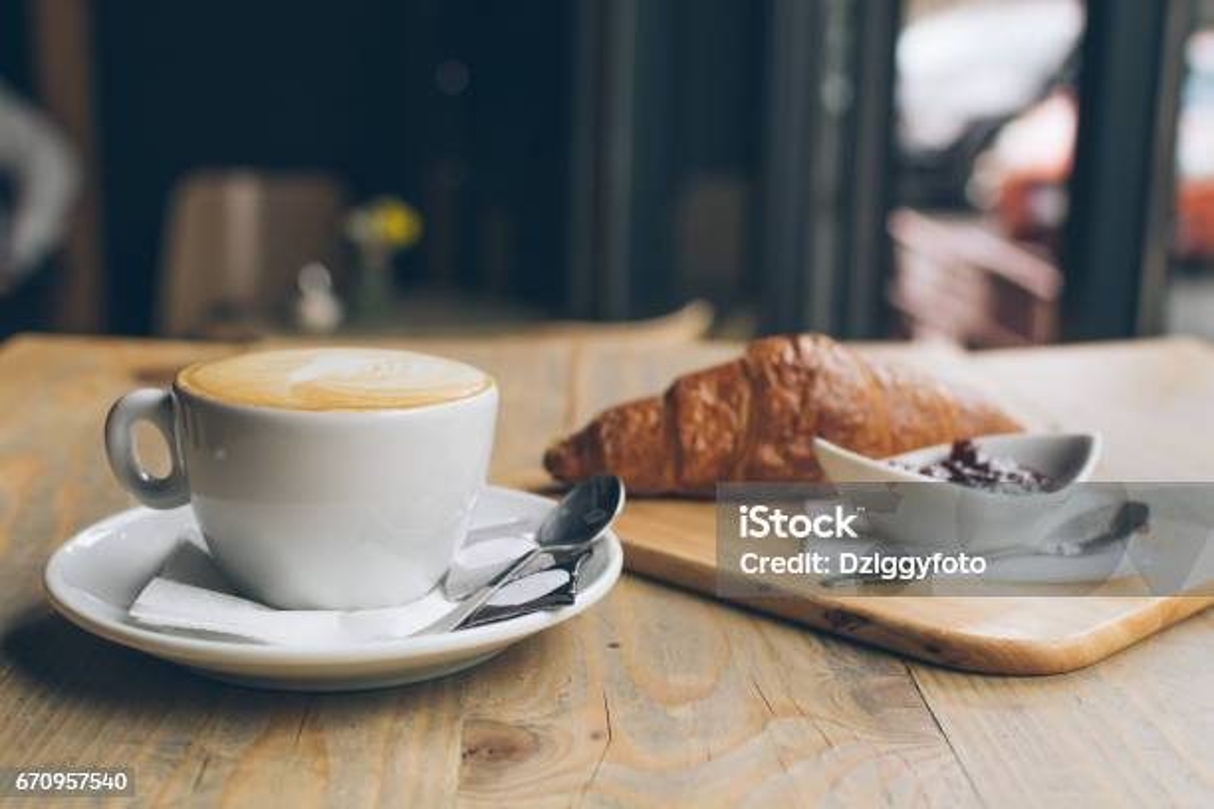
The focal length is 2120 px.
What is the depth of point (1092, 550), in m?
0.676
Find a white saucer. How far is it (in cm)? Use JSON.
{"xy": [354, 665], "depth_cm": 55.5}
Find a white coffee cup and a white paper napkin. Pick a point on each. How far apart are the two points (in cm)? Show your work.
White coffee cup: at (316, 488), depth: about 58.2 cm
White paper napkin: at (260, 623), depth: about 58.0 cm
Offset across the image: about 4.0 cm
Depth offset = 58.2 - 58.0 = 0.2 cm
Total distance = sqrt(offset across the image^2 + depth offset^2) = sqrt(4.0^2 + 0.2^2) = 4.0 cm
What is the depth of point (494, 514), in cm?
68.7
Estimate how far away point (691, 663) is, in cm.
61.1
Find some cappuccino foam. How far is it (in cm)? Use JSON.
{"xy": [332, 381], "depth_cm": 59.7}
